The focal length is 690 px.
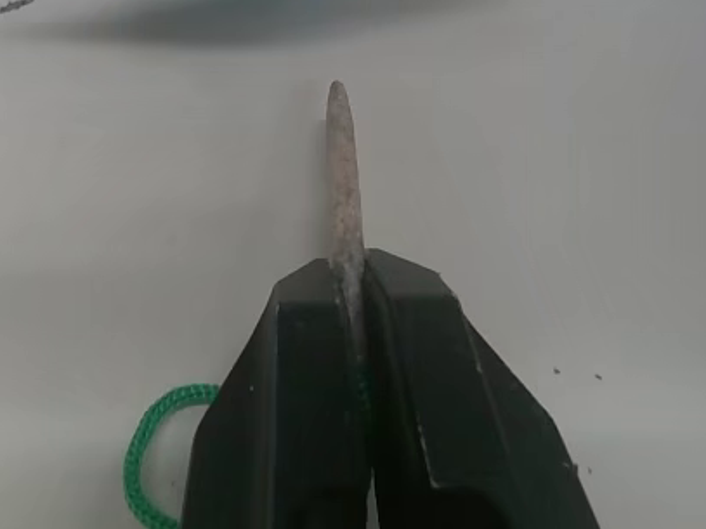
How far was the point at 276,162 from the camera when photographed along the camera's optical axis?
118 millimetres

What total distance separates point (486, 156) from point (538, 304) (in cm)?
2.8

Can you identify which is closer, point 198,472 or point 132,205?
point 198,472

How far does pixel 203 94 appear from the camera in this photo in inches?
4.85

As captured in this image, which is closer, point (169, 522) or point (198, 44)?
point (169, 522)

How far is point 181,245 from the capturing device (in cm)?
11.0

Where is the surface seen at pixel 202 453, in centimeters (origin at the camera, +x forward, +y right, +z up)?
(6.5, -1.4, -1.8)

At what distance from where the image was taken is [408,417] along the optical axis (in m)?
0.066

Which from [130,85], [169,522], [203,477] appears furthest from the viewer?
[130,85]

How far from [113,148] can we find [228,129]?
0.021 meters

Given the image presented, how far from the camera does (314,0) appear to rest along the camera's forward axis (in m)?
0.135

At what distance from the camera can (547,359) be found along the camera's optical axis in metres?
0.108

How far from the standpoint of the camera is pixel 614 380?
0.108 meters

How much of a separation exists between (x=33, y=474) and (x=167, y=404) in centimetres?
2.0

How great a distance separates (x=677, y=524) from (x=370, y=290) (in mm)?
55

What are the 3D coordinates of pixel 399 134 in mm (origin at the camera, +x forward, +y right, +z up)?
(122, 8, 23)

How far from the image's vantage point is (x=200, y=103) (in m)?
0.122
